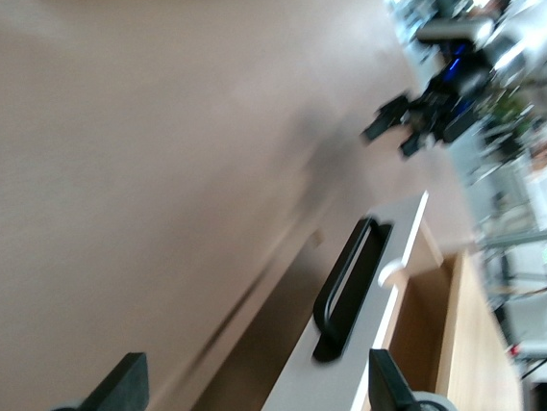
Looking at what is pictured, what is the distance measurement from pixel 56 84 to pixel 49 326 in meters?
0.208

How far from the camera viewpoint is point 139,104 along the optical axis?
15.73 inches

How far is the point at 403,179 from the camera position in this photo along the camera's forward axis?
0.973m

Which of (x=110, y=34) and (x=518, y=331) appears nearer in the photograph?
(x=110, y=34)

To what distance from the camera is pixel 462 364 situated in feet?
1.185

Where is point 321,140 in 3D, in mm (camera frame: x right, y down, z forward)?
(88, -119, 681)

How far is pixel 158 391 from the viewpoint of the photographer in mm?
333

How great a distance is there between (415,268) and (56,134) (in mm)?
444

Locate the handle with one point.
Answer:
(349,285)

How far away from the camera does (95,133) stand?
35.3 centimetres

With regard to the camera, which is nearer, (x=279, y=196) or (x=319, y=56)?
(x=279, y=196)

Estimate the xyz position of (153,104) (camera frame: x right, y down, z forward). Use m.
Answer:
(-0.131, -0.110, 0.413)

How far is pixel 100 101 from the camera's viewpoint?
36.5cm

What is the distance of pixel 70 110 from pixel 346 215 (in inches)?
18.94

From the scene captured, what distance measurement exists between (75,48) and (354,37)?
2.491 feet

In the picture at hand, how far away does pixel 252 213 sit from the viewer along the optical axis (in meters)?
0.492

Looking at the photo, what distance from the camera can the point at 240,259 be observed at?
45.4 centimetres
